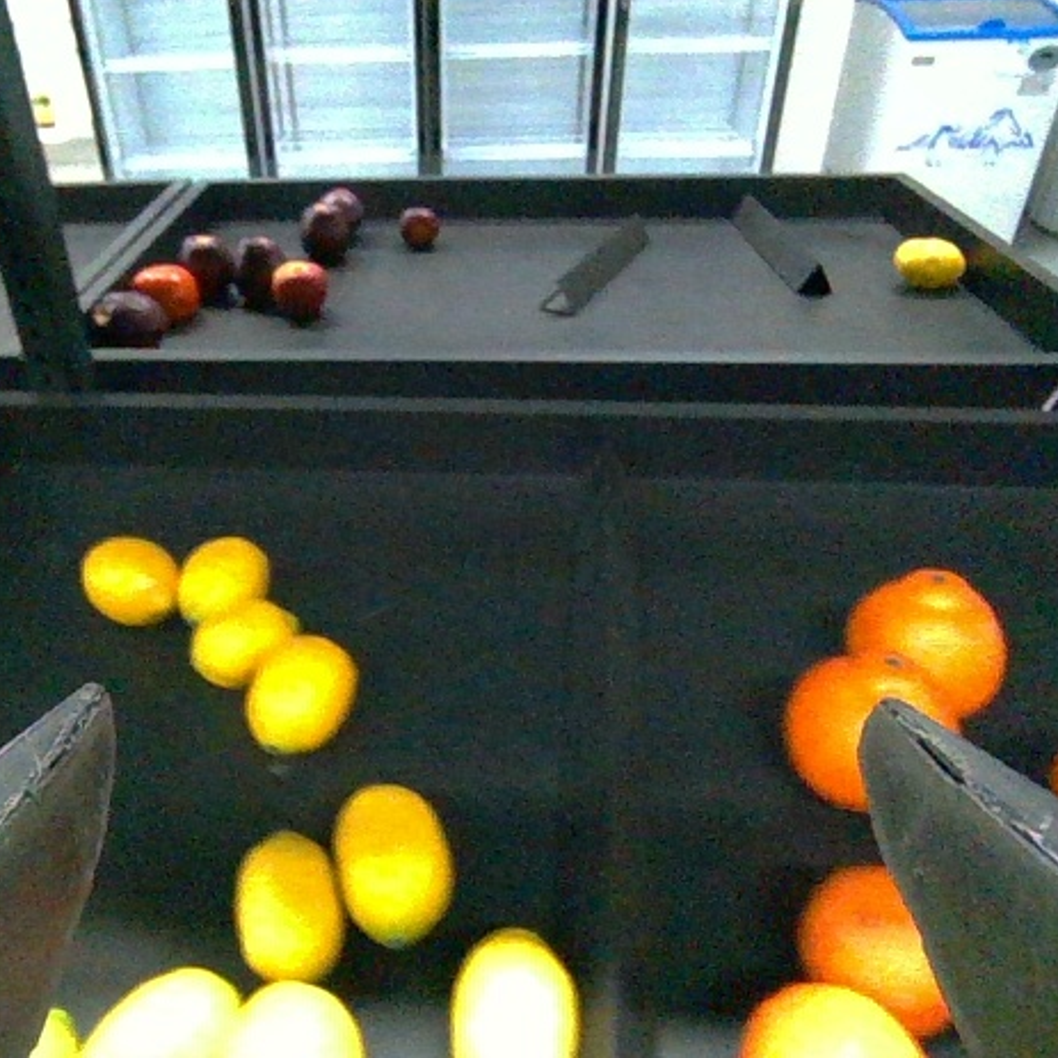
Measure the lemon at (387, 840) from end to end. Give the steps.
Actual size ≈ 8.7 cm
Edges: (372, 784), (415, 941)
Apparent size = √((415 − 372)² + (941 − 784)²) = 163 px
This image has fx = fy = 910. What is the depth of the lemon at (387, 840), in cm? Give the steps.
Depth = focal length × actual size ÷ apparent size = 910 × 8.7 ÷ 163 = 48.6 cm
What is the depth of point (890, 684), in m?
0.53
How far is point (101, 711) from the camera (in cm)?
9.6
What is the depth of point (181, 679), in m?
0.69
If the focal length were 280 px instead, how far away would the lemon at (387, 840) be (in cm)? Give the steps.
Depth = focal length × actual size ÷ apparent size = 280 × 8.7 ÷ 163 = 14.9 cm
